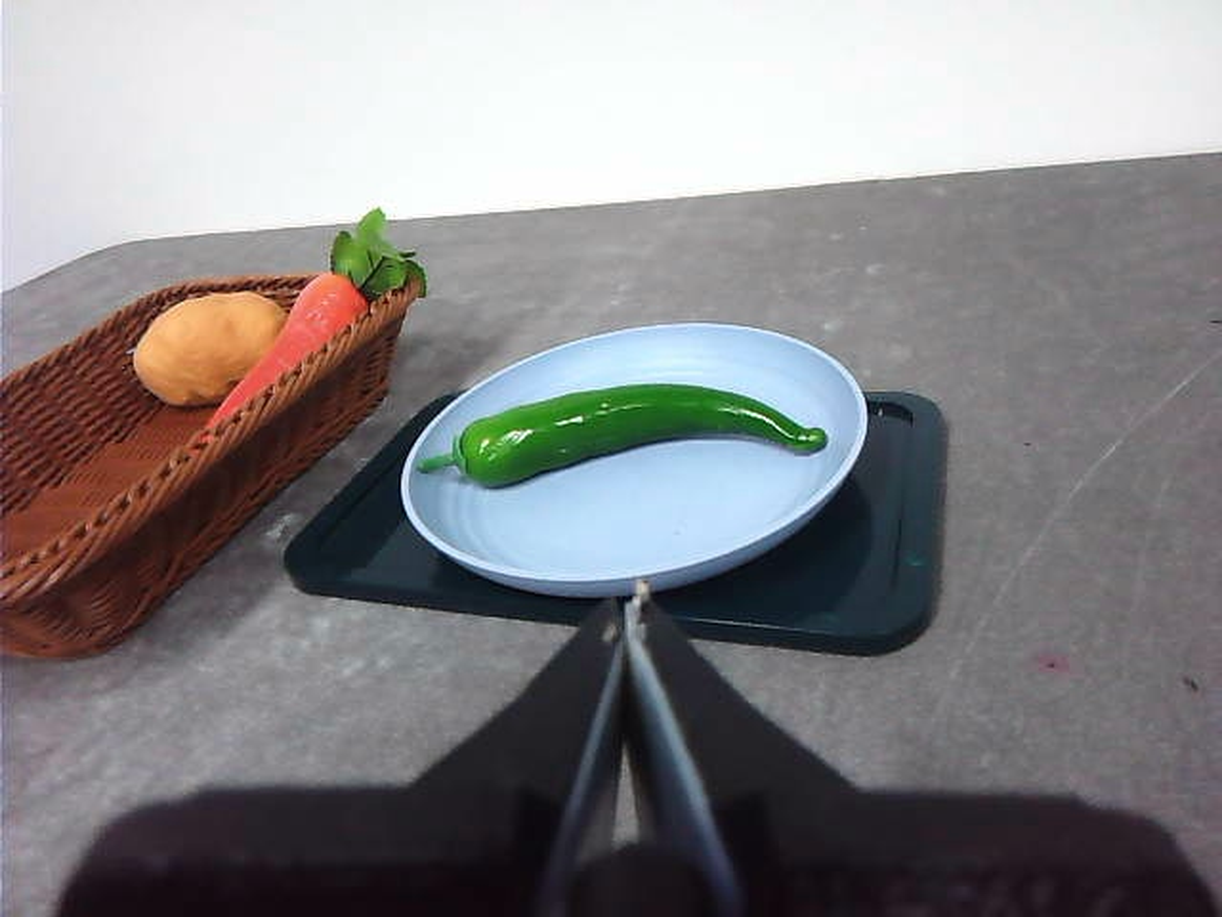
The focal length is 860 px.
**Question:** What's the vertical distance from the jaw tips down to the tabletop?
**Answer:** I'd estimate 12.3cm.

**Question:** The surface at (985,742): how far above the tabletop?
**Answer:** It's 0.0cm up.

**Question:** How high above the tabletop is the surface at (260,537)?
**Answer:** Its height is 0.0cm.

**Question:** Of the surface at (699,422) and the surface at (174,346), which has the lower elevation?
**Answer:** The surface at (699,422) is lower.

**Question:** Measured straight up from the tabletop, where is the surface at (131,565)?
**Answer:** It's 3.7cm up.

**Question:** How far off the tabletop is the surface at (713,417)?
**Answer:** Its height is 2.0cm.

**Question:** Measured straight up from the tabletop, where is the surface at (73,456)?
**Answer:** It's 1.8cm up.

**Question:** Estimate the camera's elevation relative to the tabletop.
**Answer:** The camera is at 21.2cm.

